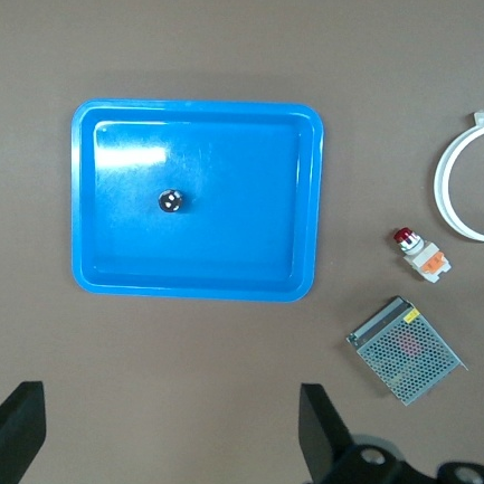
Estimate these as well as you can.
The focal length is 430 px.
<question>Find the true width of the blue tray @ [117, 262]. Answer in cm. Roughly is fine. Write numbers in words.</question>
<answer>Thirty-four centimetres.</answer>
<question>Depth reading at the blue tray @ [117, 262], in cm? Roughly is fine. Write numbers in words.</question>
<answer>Sixty-three centimetres.</answer>
